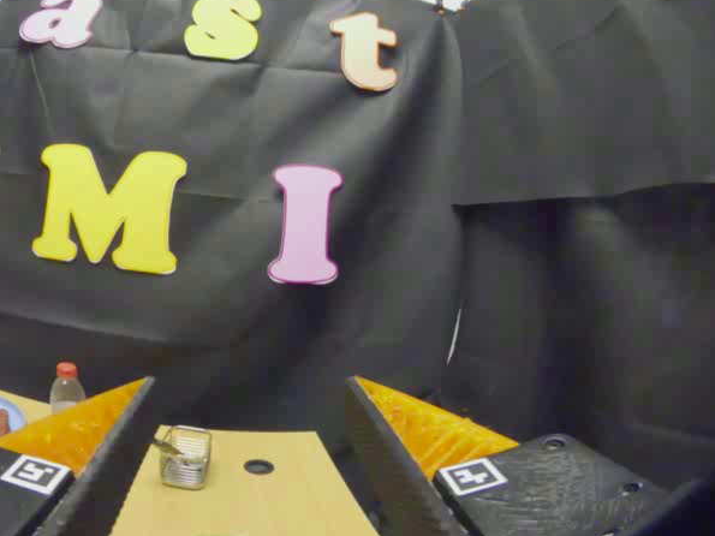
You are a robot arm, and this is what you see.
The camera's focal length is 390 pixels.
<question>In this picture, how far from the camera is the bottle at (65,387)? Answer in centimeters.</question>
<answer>~44.3 cm</answer>
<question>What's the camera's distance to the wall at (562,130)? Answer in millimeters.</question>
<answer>~710 mm</answer>
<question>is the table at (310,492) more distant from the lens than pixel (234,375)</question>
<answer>Nope</answer>
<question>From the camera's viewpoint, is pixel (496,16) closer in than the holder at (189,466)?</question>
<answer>Nope</answer>
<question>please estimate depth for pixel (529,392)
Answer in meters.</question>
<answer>~0.737 m</answer>
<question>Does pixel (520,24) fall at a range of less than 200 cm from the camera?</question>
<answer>Yep</answer>
